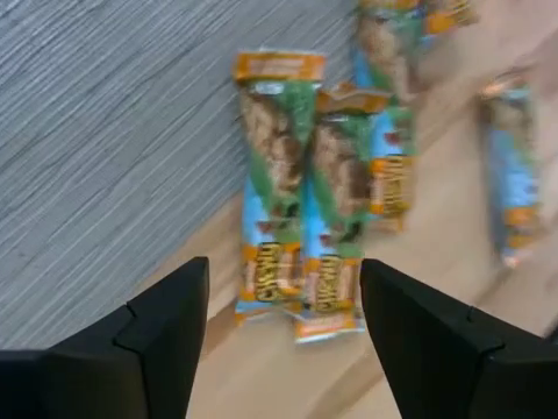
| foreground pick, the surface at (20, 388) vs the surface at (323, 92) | The surface at (20, 388). |
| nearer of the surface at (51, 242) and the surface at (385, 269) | The surface at (385, 269). |
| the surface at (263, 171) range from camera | 17.1 centimeters. |
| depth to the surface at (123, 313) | 6.9 centimeters. |
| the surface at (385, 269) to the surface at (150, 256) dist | 11.1 centimeters. |
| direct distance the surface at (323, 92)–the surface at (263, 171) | 4.7 centimeters. |
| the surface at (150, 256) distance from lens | 16.9 centimeters. |
